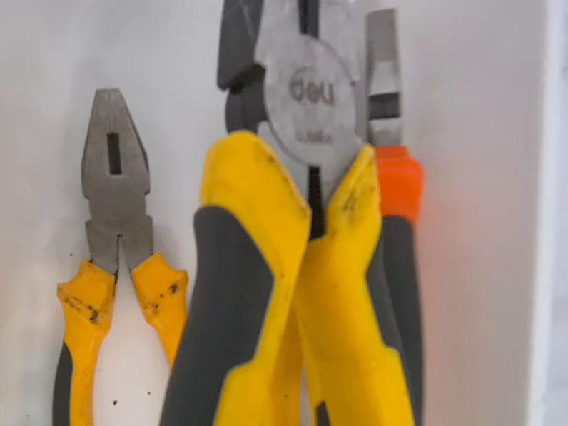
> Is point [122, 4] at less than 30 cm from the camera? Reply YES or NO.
YES
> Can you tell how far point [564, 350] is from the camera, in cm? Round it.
about 24 cm
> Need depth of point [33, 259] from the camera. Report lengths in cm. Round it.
about 16 cm
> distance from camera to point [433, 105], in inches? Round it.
about 8 in
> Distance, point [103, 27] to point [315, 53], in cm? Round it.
about 12 cm
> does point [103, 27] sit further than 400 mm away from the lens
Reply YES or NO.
NO
